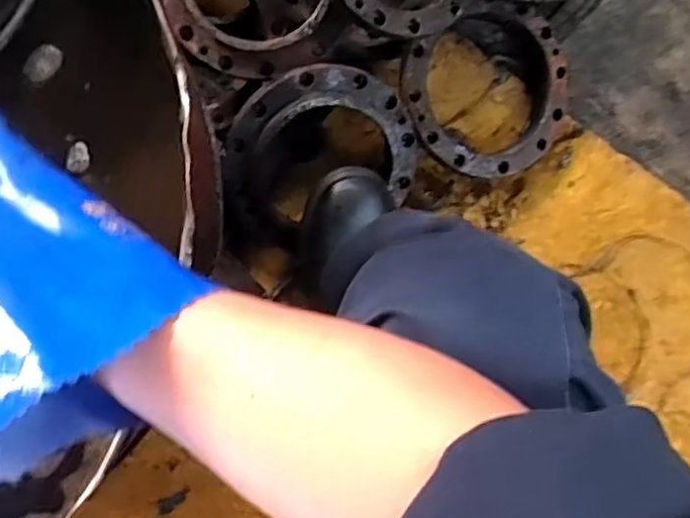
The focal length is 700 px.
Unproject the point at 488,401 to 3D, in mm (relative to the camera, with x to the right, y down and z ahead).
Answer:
(49, 48, 239)

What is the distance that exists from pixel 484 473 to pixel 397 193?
56.0 centimetres

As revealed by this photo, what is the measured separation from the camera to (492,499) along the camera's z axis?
0.207 m

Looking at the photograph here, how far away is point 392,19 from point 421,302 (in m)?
0.459

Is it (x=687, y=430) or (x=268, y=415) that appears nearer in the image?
(x=268, y=415)

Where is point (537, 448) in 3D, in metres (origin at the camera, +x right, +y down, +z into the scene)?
(0.059, 0.057, 0.216)

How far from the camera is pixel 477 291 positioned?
0.291 metres

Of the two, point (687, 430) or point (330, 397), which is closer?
point (330, 397)

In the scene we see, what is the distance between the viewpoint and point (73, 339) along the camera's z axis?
232mm

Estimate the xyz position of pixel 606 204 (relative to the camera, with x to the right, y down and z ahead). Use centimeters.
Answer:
(31.0, -6.5, 83.2)

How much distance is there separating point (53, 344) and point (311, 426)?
90 mm

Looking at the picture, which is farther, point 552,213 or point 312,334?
point 552,213

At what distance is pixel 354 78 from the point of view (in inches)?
27.51

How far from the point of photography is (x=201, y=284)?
0.884ft

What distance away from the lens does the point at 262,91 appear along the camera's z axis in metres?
0.676

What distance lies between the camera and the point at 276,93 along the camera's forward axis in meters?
0.672

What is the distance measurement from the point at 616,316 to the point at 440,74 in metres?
0.347

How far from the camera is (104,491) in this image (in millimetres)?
739

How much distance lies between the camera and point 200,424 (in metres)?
0.253

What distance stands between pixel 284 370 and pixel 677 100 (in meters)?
0.808

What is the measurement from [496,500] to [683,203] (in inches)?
29.00

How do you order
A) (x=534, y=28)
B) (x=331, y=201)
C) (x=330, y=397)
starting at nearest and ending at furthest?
(x=330, y=397) < (x=331, y=201) < (x=534, y=28)

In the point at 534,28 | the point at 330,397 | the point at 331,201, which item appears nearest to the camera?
the point at 330,397
